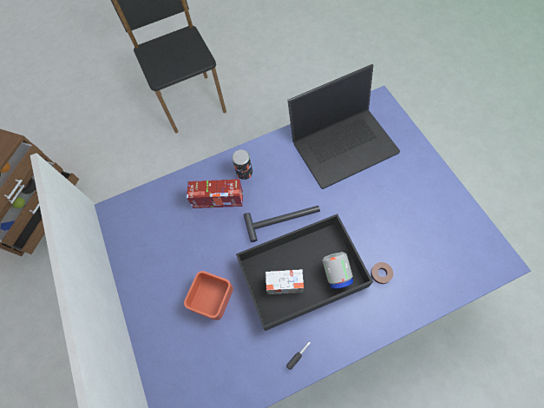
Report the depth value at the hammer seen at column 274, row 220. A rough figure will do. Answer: 1.3 m.
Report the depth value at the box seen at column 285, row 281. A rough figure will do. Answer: 1.2 m.
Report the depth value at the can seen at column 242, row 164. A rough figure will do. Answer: 1.3 m.
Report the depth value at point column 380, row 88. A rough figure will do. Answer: 1.6 m.
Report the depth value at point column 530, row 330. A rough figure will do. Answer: 2.0 m.
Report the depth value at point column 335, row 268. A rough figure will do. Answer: 1.2 m.
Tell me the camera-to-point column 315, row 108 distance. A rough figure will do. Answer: 1.4 m.
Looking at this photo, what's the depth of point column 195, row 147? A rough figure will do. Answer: 2.6 m.
